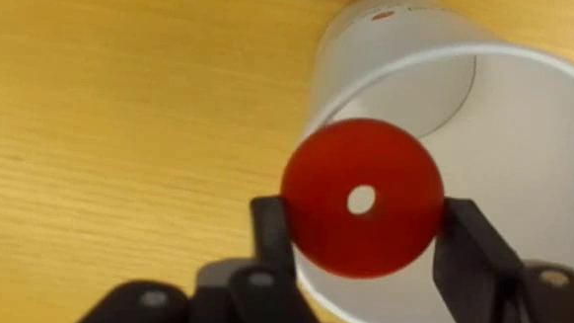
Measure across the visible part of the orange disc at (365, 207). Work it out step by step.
True size: about 3.7 cm
Edge pixels: (347, 120), (381, 277)
Size in the image = sqrt((381 - 347)^2 + (277 - 120)^2) = 161 px
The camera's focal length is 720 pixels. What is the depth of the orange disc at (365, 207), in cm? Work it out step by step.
Depth = focal length * true size / size in the image = 720 * 3.7 / 161 = 16.5 cm
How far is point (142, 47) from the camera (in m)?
0.283
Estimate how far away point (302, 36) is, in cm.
27.9
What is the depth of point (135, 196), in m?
0.312
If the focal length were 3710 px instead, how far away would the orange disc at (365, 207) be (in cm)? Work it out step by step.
Depth = focal length * true size / size in the image = 3710 * 3.7 / 161 = 85.3 cm
